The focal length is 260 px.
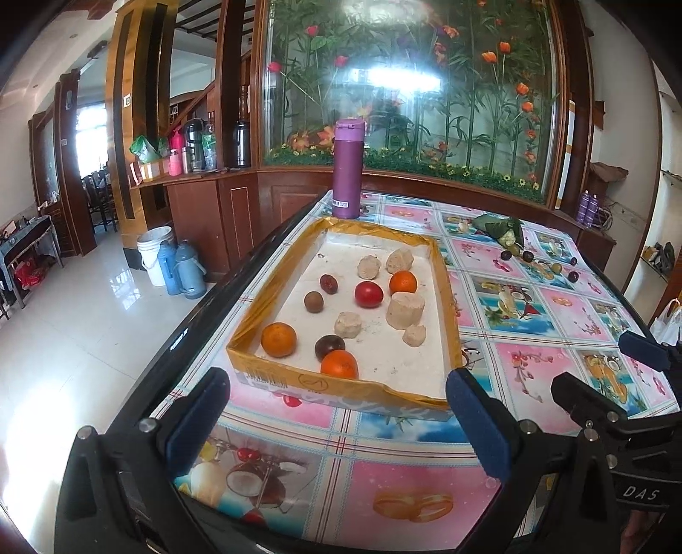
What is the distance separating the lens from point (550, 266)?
0.441m

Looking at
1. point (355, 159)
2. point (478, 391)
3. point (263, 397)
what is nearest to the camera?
point (478, 391)

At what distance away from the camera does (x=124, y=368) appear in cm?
101.1

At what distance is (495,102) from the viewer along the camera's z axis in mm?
961

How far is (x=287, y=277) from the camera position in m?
0.304

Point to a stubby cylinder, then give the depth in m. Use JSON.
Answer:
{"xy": [405, 309], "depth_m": 0.261}

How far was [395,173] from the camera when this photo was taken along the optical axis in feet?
4.116

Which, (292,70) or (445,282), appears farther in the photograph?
(292,70)

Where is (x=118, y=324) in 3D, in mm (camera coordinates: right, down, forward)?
(-1447, 200, 1278)

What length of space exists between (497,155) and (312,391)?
5.285 feet

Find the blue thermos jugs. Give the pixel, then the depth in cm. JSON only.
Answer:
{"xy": [181, 273], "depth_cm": 141.3}

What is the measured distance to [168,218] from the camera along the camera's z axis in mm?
1724

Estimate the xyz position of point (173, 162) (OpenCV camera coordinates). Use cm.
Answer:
(-106.8, -85.9, 131.3)

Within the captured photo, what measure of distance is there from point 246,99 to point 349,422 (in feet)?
5.784

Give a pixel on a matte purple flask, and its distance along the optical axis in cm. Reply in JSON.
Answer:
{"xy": [348, 168], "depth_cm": 50.1}

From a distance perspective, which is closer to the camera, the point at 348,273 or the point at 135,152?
the point at 348,273

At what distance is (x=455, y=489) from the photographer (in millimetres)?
129

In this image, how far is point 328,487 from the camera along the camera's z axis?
0.135 m

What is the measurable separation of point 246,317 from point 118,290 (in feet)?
7.157

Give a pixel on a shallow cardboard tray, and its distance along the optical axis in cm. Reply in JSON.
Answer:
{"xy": [341, 394], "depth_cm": 17.8}

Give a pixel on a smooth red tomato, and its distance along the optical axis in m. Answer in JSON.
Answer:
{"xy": [369, 294], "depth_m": 0.290}

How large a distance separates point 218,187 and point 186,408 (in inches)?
58.79
